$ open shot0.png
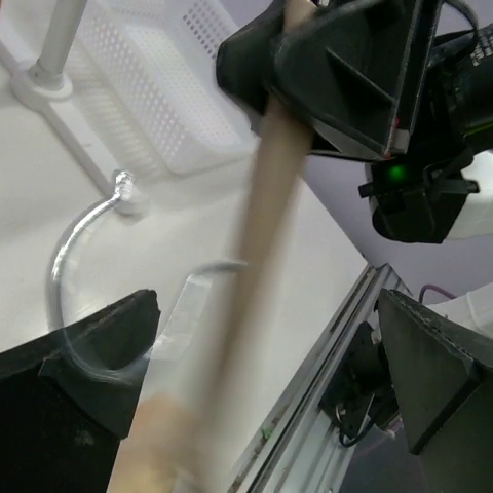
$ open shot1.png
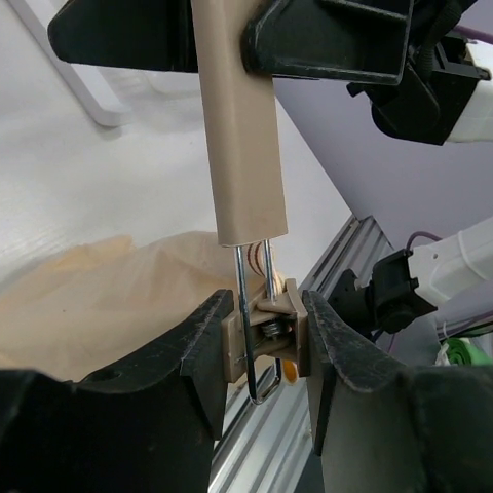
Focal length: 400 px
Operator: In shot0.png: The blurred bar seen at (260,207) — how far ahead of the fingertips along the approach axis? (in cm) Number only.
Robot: 2.4
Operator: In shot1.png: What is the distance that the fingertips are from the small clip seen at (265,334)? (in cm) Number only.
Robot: 2.1
